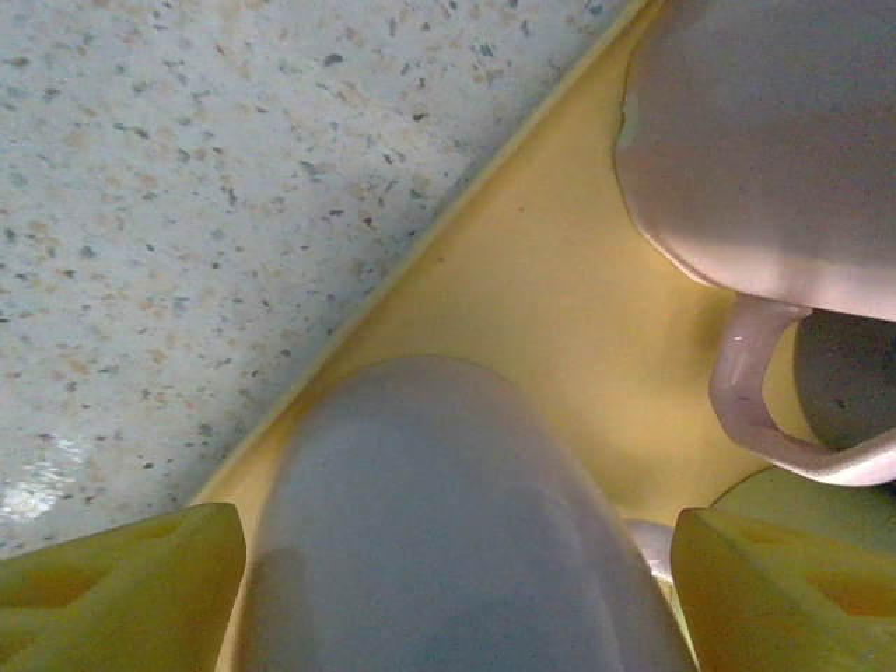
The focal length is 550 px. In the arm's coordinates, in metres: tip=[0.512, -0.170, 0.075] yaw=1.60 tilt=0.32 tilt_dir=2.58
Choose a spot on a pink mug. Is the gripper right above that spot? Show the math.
Pink mug: at (784, 126)
Going straight down, the gripper lands at: (418, 419)
Gap right in the image: about 0.053 m
Gap up in the image: about 0.067 m
Image right, in the arm's axes = (cos(yaw), sin(yaw)) = (cos(1.60), sin(1.60)) = (-0.029, 1.000)
Image up, in the arm's axes = (-sin(yaw), cos(yaw)) = (-1.000, -0.029)
Move = gap right * image right + gap up * image up = 0.053 * (-0.029, 1.000) + 0.067 * (-1.000, -0.029) = (-0.069, 0.051) m
Goal = tip + move = (0.512, -0.170) + (-0.069, 0.051) = (0.443, -0.119) m
Length of the move = sqrt((-0.069)^2 + 0.051^2) = 0.086 m
Lined up (within 0.02 m)? 0.086 >= 0.02, so no
